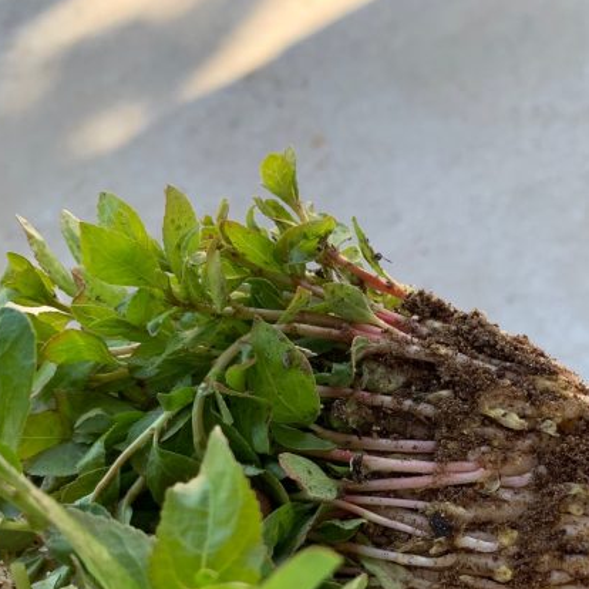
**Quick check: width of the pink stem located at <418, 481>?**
0.3 cm.

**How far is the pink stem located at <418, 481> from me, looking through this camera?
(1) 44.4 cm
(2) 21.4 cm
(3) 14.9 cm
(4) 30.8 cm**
(1)

